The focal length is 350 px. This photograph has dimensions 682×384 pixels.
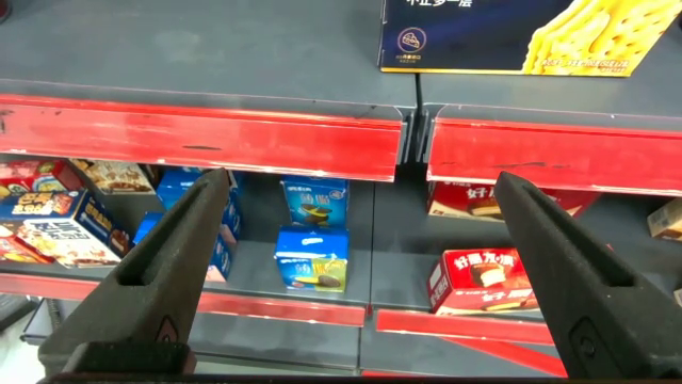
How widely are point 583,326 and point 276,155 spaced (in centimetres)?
18.3

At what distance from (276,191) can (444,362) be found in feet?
1.580

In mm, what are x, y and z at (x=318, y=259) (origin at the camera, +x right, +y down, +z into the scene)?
(-30, 94, 479)

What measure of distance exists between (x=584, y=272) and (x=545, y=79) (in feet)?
0.572

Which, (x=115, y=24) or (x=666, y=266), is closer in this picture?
(x=115, y=24)

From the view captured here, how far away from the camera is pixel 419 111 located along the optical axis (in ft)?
0.681

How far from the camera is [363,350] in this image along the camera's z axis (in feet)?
2.353

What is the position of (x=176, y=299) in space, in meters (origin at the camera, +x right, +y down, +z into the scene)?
(-0.040, 0.026, 0.084)

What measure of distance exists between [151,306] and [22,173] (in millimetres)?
705

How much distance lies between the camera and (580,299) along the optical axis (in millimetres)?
82

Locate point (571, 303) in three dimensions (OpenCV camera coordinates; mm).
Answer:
(57, 28, 85)

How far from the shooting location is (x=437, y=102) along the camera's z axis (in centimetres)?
20.6

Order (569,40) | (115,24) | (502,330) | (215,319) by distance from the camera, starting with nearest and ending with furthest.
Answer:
(569,40)
(115,24)
(502,330)
(215,319)

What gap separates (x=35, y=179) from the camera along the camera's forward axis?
576 mm

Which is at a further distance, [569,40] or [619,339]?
[569,40]

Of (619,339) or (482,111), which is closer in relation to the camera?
(619,339)

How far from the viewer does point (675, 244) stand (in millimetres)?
592

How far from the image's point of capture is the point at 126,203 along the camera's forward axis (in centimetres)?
65.3

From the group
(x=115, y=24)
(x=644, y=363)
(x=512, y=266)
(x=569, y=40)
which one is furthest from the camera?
(x=512, y=266)

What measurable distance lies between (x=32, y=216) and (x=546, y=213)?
0.607m

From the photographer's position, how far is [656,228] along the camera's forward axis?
0.591 metres

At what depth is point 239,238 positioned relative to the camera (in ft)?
2.019

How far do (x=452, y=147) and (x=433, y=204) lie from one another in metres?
0.419
